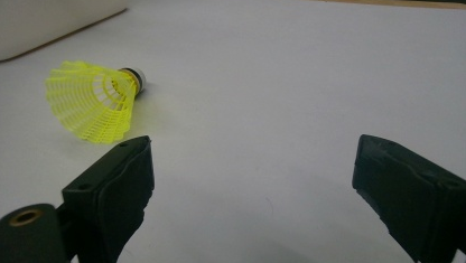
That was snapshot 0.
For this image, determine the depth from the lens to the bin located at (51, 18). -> Roughly 13.0 inches.
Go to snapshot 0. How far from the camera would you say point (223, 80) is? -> Roughly 9.6 inches from the viewpoint.
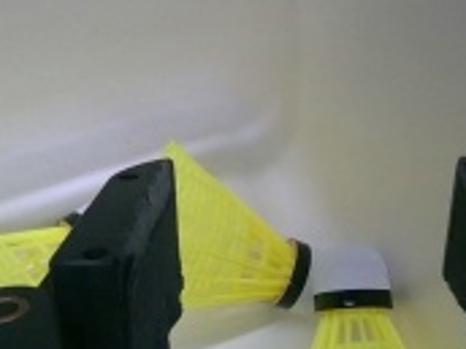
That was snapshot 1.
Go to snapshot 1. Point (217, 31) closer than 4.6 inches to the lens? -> No.
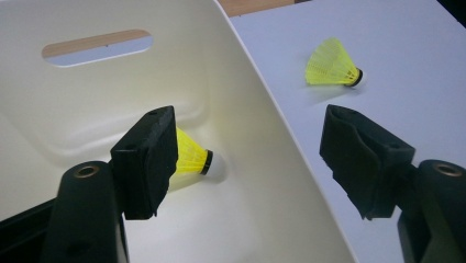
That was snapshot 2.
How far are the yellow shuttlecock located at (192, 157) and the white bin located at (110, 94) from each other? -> They're about 4.1 inches apart.
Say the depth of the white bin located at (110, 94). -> Its depth is about 9.3 inches.
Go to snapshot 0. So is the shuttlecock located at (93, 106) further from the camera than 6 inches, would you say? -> Yes.
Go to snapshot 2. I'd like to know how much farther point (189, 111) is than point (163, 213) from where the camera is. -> Roughly 1.8 inches.
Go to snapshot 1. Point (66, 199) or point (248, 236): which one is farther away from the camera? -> Probably point (66, 199).
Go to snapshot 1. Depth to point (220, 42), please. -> The camera is 8.7 inches from point (220, 42).
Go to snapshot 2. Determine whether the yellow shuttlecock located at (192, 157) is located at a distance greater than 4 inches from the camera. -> Yes.
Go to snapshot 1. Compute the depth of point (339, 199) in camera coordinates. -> Approximately 8.7 inches.
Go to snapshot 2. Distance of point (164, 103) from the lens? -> Looks like 10.8 inches.
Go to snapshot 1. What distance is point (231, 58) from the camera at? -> The camera is 9.1 inches from point (231, 58).
